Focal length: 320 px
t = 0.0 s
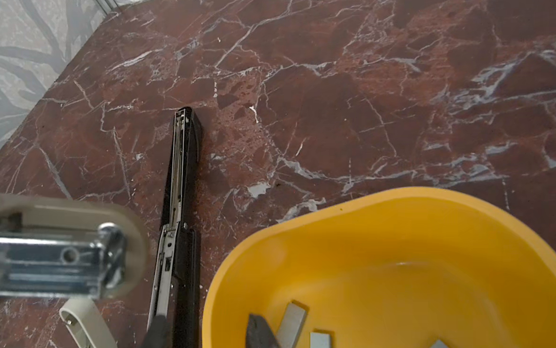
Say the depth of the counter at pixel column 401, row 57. About 33.4 cm.
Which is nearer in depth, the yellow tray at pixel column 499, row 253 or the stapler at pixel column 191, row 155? Looks like the yellow tray.
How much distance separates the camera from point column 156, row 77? Somewhere near 45.7 cm.
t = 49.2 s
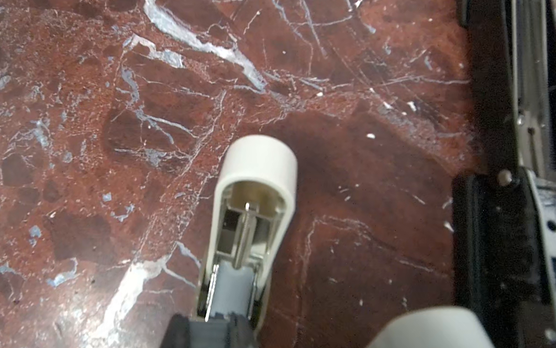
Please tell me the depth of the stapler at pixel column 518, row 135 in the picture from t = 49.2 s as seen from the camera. I'd say 15.0 cm.
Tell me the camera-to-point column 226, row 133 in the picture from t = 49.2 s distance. It's roughly 15.9 cm from the lens.
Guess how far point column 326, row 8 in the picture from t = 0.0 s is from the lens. About 40.9 cm from the camera.
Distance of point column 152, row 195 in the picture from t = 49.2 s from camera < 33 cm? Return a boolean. true
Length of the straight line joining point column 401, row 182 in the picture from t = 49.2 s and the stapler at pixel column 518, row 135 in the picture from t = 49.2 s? About 4.4 cm.
